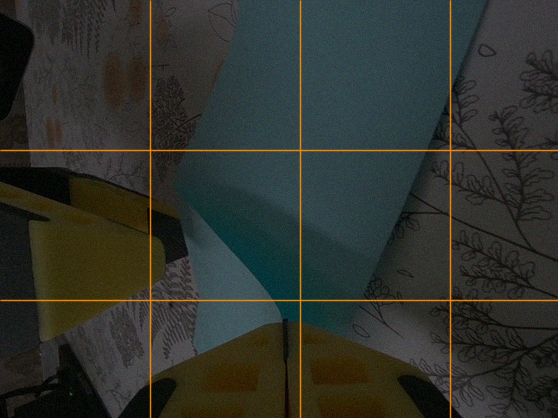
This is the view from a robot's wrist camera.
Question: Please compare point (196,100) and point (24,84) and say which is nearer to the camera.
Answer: Point (196,100)

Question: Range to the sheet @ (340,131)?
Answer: 0.108 m

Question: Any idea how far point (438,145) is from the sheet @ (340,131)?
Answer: 0.031 m

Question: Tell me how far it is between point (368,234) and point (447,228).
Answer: 0.023 m

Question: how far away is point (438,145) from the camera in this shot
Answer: 0.088 m

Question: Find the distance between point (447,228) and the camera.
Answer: 0.089 m

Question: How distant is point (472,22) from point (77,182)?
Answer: 0.161 m

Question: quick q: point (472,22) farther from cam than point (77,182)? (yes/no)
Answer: No

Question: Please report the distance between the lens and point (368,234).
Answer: 0.104 m

